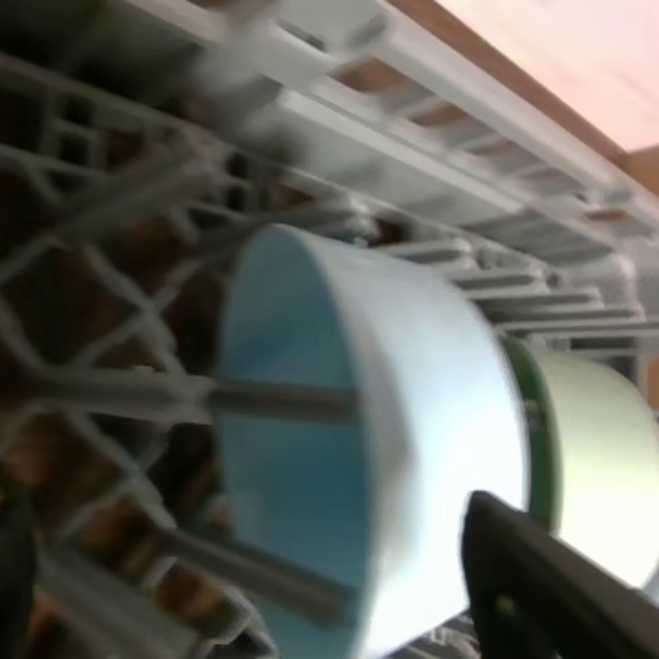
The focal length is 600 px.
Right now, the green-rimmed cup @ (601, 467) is 19 centimetres from the gripper tips.
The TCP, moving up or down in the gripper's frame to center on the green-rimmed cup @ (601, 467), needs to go 7 centimetres down.
